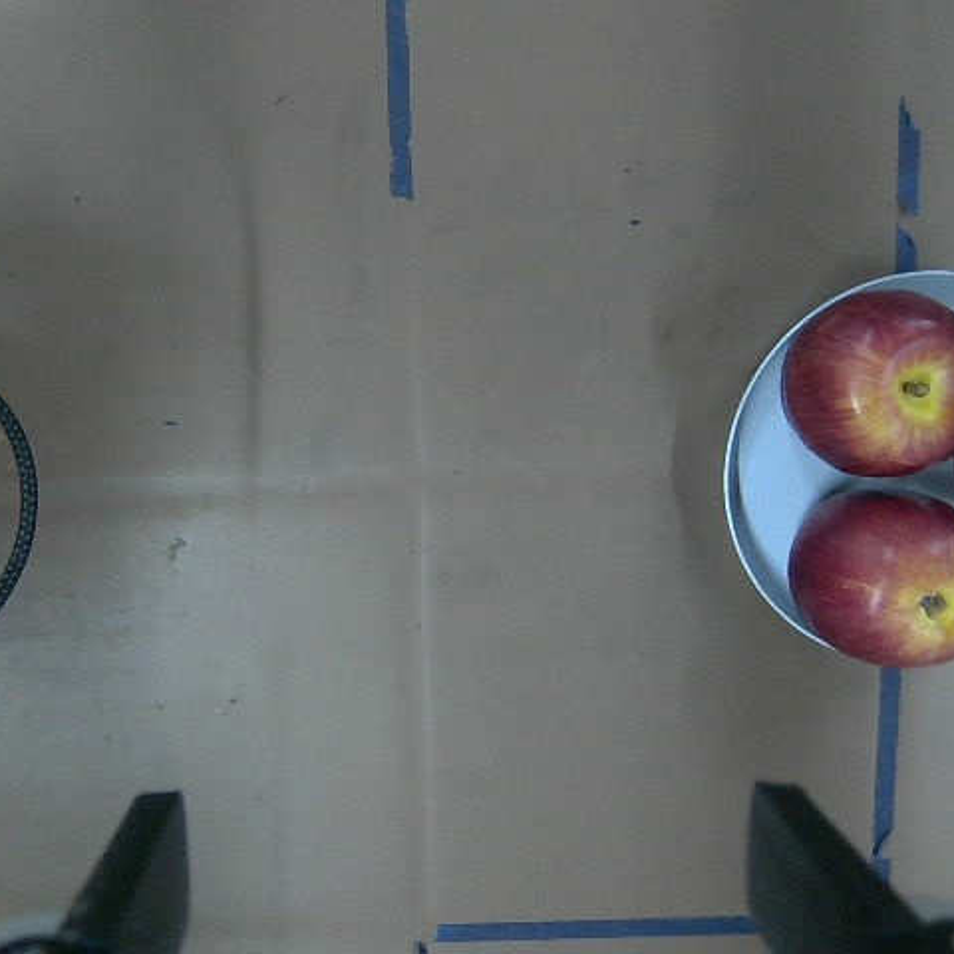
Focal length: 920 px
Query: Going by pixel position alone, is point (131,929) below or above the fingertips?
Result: below
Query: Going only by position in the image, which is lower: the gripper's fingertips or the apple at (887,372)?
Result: the gripper's fingertips
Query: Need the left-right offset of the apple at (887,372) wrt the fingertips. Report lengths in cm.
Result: 18.4 to the right
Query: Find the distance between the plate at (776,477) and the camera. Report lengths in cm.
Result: 43.7
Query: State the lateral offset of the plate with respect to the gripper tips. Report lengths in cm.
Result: 16.7 to the right
